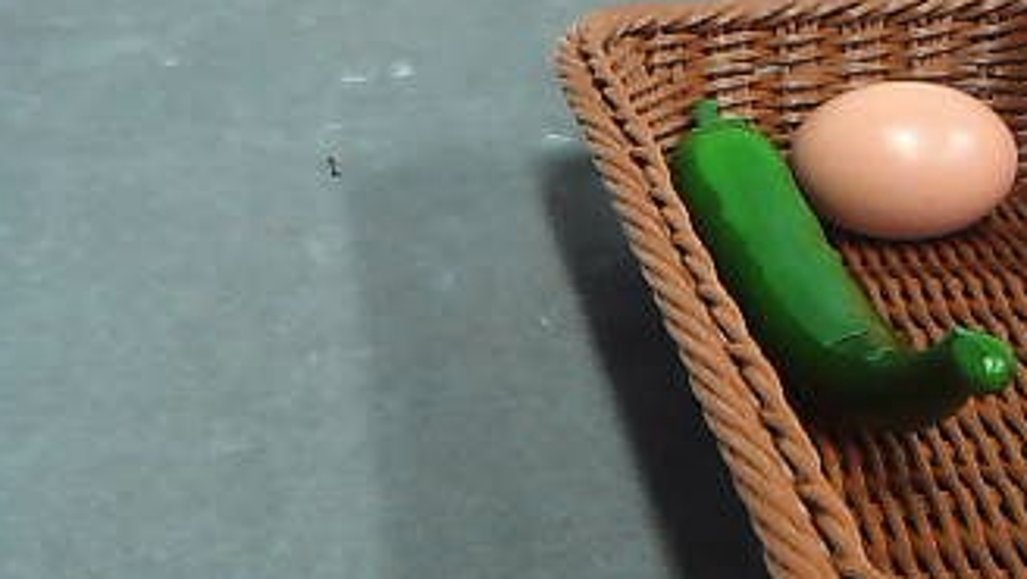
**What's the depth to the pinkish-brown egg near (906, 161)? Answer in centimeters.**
37.8 centimeters

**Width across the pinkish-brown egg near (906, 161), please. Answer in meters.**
0.058 meters

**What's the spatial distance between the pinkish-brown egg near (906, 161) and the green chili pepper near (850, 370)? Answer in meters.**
0.096 meters

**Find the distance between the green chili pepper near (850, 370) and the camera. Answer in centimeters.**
30.8 centimeters

